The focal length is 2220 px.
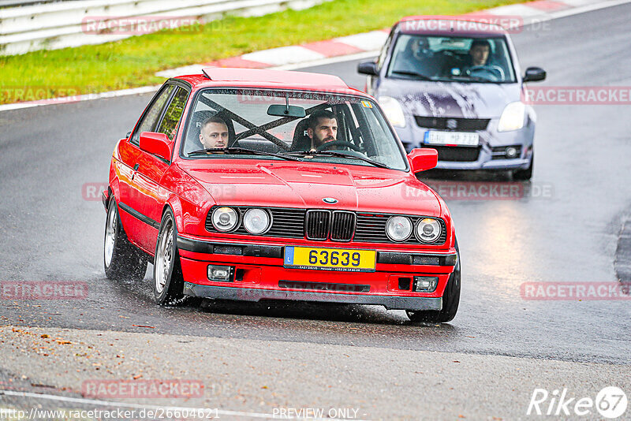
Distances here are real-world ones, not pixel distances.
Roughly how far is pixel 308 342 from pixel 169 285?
5.21 feet

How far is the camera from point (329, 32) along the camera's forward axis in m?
49.2

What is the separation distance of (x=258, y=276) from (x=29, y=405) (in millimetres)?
4192

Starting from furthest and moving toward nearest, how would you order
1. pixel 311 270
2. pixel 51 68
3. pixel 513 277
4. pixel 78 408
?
pixel 51 68, pixel 513 277, pixel 311 270, pixel 78 408

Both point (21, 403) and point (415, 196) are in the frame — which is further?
point (415, 196)

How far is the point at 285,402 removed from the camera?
10.3m

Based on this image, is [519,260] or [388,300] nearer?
[388,300]

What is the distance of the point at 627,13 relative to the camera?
196 ft

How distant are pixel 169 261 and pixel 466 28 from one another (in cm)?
1637

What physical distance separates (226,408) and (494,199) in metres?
17.0

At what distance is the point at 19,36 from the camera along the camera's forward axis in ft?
126

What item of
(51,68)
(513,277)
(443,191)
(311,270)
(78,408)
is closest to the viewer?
(78,408)

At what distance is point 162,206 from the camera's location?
15.0m

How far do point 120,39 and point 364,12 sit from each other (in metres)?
12.4

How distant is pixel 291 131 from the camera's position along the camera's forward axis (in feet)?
53.5

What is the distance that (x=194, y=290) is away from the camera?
45.5ft

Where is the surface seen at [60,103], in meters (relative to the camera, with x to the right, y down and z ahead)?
(-3.93, -1.65, 34.22)

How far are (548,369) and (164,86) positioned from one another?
20.2 feet

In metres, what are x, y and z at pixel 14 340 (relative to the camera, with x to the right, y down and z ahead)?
(-1.63, 0.70, 12.02)

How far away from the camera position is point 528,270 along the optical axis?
20.4 m

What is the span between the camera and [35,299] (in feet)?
49.0

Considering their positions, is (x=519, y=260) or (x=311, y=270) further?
(x=519, y=260)

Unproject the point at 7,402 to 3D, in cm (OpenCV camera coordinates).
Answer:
(-135, 84, 976)
